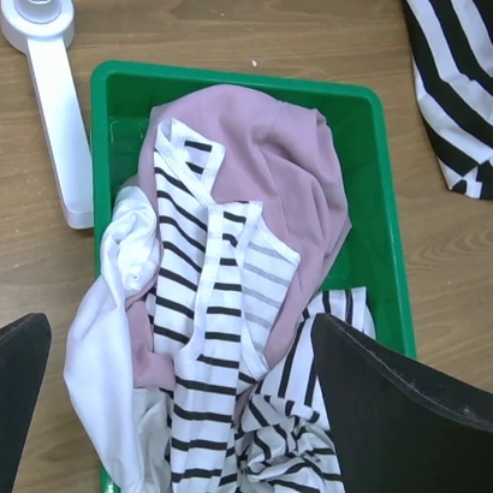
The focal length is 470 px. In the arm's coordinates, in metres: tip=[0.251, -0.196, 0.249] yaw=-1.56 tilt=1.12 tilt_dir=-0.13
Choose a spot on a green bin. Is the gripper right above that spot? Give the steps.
Green bin: pixel (128, 89)
Spot straight below the gripper: (123, 349)
Error right in the picture ≈ 0.002 m
Error up in the picture ≈ 0.204 m
Picture right, in the arm's axes = (cos(yaw), sin(yaw)) = (cos(-1.56), sin(-1.56)) = (0.011, -1.000)
Picture up, in the arm's axes = (-sin(yaw), cos(yaw)) = (1.000, 0.011)
Move = error right × picture right + error up × picture up = 0.002 × (0.011, -1.000) + 0.204 × (1.000, 0.011) = (0.204, 0.000) m
New position = tip + move = (0.251, -0.196) + (0.204, 0.000) = (0.455, -0.196) m
Distance to move = √(0.204² + 0.000²) = 0.204 m
Lined up (within 0.02 m)? 0.204 ≥ 0.02, so no
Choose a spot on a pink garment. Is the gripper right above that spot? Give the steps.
Pink garment: pixel (280, 164)
Spot straight below the gripper: (123, 349)
Error right in the picture ≈ 0.121 m
Error up in the picture ≈ 0.146 m
Picture right, in the arm's axes = (cos(yaw), sin(yaw)) = (cos(-1.56), sin(-1.56)) = (0.011, -1.000)
Picture up, in the arm's axes = (-sin(yaw), cos(yaw)) = (1.000, 0.011)
Move = error right × picture right + error up × picture up = 0.121 × (0.011, -1.000) + 0.146 × (1.000, 0.011) = (0.147, -0.119) m
New position = tip + move = (0.251, -0.196) + (0.147, -0.119) = (0.398, -0.315) m
Distance to move = √(0.147² + (-0.119)²) = 0.189 m
Lined up (within 0.02 m)? 0.189 ≥ 0.02, so no
